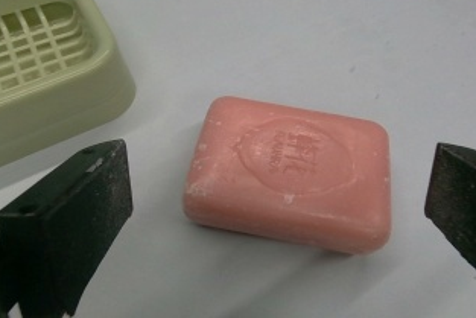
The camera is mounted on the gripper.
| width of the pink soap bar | 7.3 centimetres |
